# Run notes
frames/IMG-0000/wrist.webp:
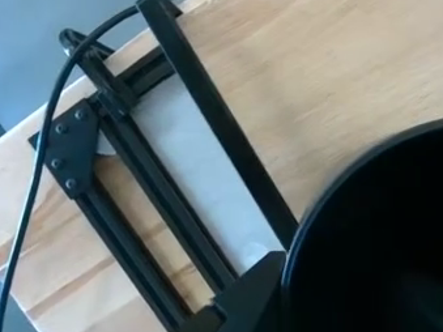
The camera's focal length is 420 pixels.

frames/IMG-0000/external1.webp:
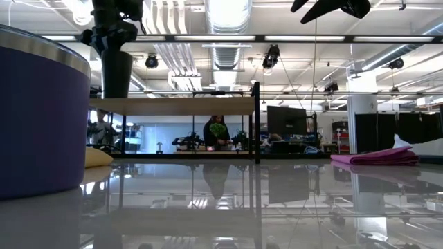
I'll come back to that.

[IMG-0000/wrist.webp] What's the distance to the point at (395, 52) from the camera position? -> 18.8 centimetres
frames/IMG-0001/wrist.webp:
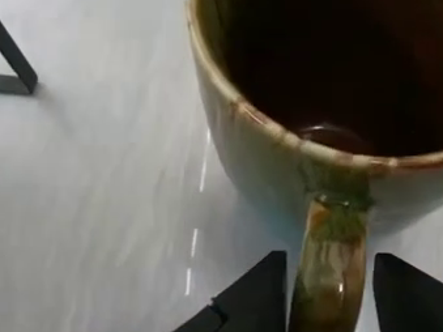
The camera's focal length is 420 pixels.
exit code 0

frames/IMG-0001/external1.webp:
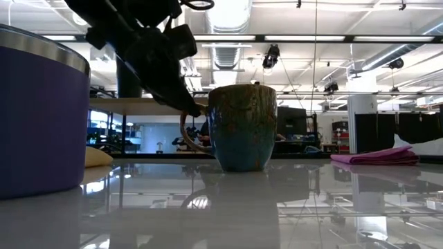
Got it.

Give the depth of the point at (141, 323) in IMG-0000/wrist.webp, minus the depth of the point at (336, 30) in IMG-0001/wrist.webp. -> 22.0 centimetres
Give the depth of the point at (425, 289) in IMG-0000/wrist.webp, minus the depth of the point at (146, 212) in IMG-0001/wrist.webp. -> -13.4 centimetres
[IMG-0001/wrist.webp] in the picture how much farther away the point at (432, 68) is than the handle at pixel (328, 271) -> 5.0 centimetres
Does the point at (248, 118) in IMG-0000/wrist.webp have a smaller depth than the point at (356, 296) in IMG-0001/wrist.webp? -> No
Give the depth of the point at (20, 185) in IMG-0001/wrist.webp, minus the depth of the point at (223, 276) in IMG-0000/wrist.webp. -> -14.6 centimetres
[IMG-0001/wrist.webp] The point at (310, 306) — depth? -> 9.3 centimetres
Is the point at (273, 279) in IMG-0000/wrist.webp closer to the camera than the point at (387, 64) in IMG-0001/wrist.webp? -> Yes
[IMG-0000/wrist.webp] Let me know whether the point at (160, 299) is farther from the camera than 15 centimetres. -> Yes
